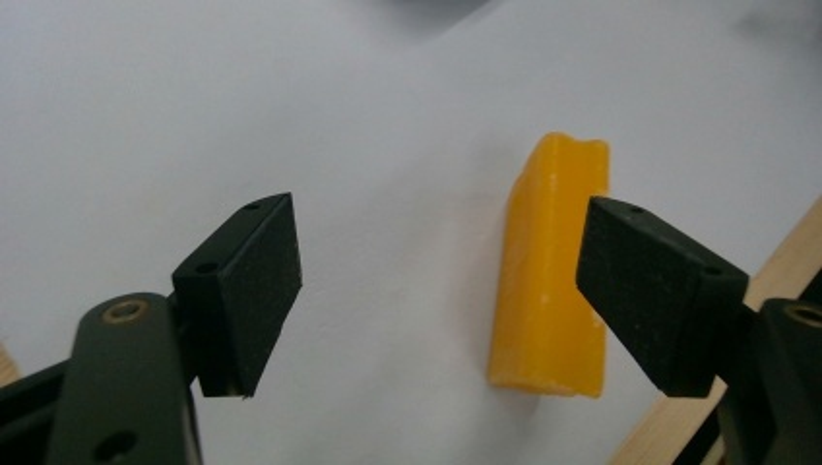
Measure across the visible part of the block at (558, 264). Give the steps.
Real span ≈ 10.5 cm
Edges: (543, 392), (574, 140)
Apparent span = sqrt((574 - 543)^2 + (392 - 140)^2) = 254 px
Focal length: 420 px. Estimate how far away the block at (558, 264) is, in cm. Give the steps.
Depth = focal length * real span / apparent span = 420 * 10.5 / 254 = 17.4 cm
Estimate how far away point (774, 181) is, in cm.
26.4
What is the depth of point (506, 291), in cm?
20.1
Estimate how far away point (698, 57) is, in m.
0.29
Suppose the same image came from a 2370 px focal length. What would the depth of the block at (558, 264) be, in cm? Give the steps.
Depth = focal length * real span / apparent span = 2370 * 10.5 / 254 = 98.0 cm
